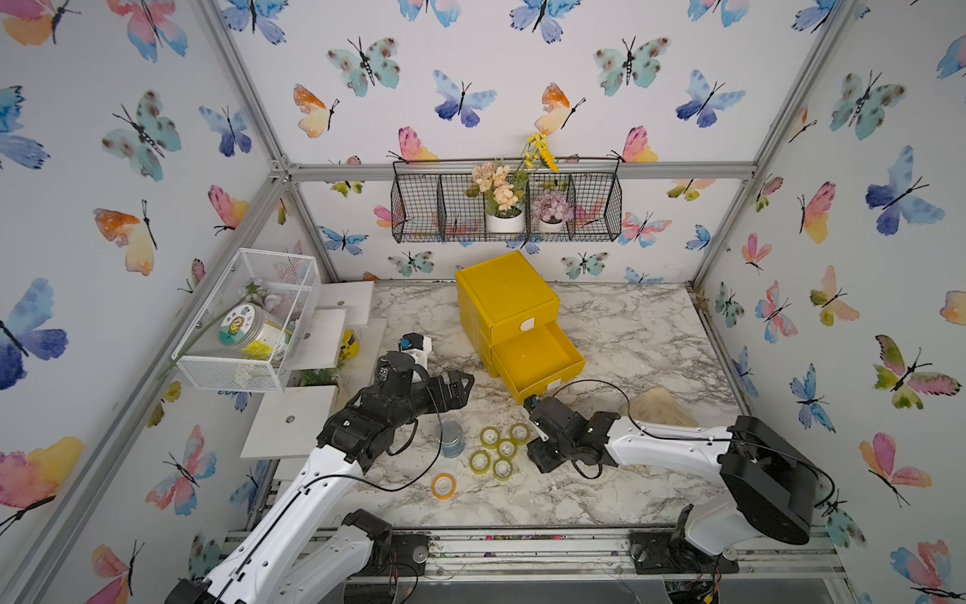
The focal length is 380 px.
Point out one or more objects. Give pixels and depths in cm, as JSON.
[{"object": "green tape roll front", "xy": [502, 468], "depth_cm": 86.4}, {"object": "yellow toy on shelf", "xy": [350, 347], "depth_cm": 100.2}]
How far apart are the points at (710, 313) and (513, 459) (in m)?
0.807
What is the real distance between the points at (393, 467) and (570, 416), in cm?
44.6
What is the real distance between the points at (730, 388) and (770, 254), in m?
0.353
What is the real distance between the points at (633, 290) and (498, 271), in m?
0.510
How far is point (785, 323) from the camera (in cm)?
88.9
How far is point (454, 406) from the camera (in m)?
0.673
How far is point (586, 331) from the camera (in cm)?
111.9
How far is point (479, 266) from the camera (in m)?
0.973
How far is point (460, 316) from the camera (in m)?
1.087
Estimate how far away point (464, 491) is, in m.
0.838
